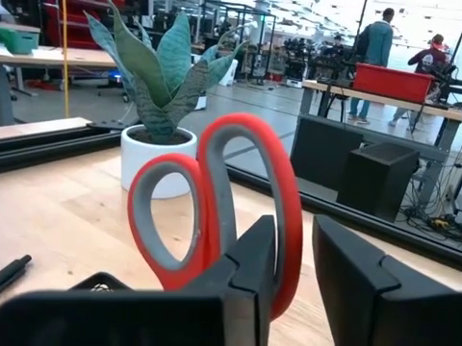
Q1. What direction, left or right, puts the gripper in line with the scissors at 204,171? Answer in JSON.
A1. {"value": "left"}

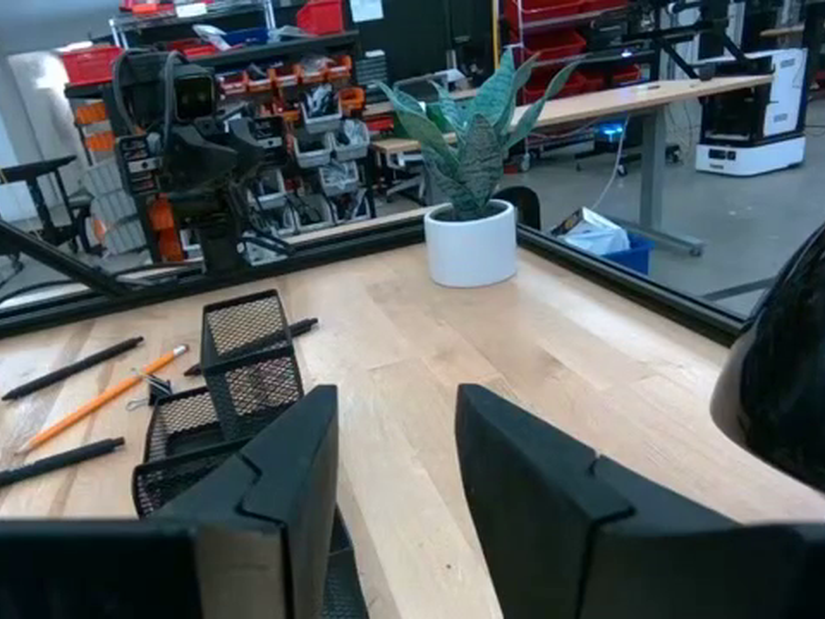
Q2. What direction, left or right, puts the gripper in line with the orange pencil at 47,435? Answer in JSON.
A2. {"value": "left"}

